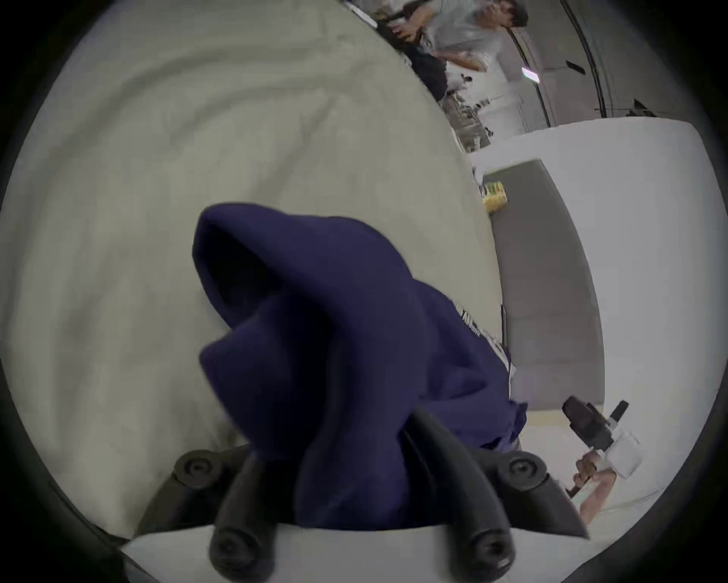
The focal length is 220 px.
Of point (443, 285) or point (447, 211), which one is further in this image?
point (447, 211)

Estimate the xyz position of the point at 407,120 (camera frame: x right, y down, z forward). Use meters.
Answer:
(0.082, -0.326, 0.320)

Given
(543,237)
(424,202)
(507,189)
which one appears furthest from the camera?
(507,189)

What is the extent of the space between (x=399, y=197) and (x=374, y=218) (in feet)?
0.242

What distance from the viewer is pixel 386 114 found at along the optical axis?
24.5cm

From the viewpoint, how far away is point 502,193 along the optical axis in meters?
0.772

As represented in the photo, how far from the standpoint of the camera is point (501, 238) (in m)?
0.769

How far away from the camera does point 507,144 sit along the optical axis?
1033mm

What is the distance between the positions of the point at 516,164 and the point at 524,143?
0.443 meters

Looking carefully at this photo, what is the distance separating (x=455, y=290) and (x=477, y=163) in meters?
1.279

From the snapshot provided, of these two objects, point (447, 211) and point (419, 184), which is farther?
point (447, 211)

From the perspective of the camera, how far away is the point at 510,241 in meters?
0.738

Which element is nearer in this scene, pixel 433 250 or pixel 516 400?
pixel 433 250

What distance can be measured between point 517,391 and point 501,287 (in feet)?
1.260

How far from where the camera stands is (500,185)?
31.58 inches

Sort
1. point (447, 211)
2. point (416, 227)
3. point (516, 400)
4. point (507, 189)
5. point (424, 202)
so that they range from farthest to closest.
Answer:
point (507, 189), point (516, 400), point (447, 211), point (424, 202), point (416, 227)

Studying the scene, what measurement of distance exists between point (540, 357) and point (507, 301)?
23.6 centimetres

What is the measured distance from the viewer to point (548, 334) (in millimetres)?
540

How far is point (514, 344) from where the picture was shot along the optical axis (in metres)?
0.612

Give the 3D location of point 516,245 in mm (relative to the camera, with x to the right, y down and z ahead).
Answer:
(613, -190, 717)

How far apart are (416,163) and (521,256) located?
660 millimetres

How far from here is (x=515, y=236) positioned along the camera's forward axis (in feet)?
2.399

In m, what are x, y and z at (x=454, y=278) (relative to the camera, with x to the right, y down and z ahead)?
(0.162, -0.024, 0.366)
